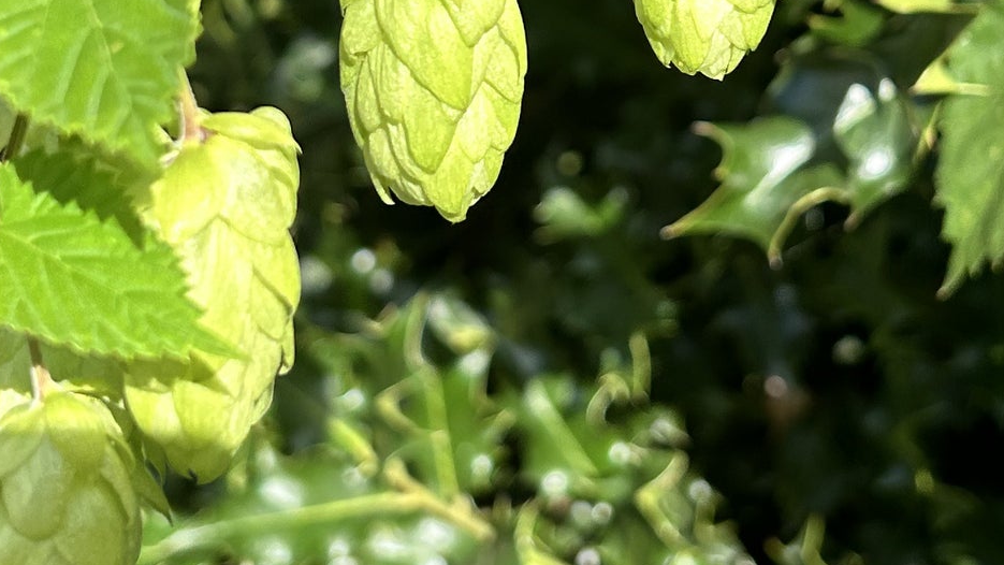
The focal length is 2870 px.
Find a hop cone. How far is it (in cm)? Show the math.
Pixel: (226, 284)
Opposite edges: (200, 475), (248, 109)
Span in pixels = sqrt((248 - 200)^2 + (475 - 109)^2) = 369 px
Real span: about 4.1 cm
Distance = focal length * real span / span in pixels = 2870 * 4.1 / 369 = 31.9 cm
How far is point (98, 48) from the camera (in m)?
0.29
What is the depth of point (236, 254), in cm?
31.4
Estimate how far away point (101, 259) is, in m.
0.29
